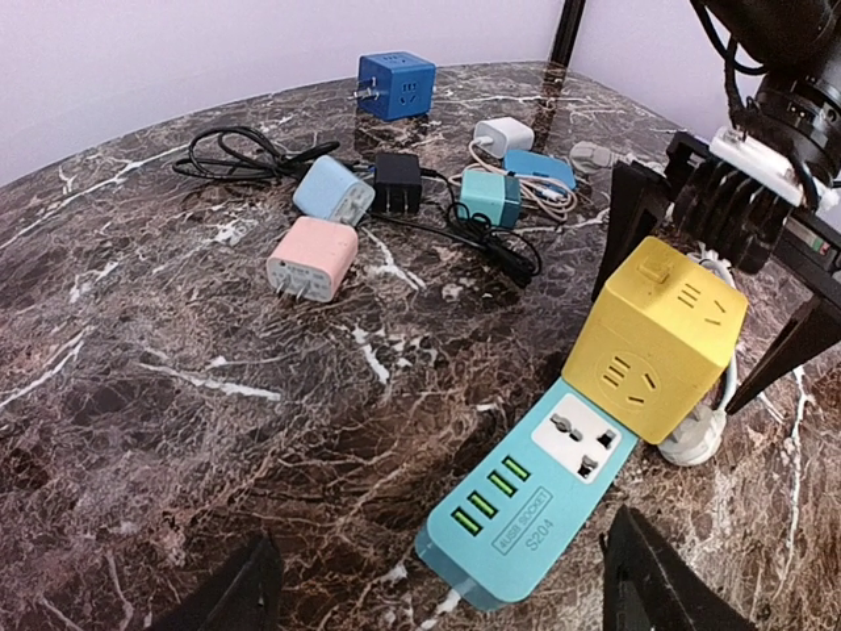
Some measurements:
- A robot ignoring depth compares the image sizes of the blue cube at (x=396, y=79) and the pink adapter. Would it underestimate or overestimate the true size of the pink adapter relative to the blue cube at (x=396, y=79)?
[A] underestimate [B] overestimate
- B
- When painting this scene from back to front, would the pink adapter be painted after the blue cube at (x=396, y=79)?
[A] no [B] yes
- B
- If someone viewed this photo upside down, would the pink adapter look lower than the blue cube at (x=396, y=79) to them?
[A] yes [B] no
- B
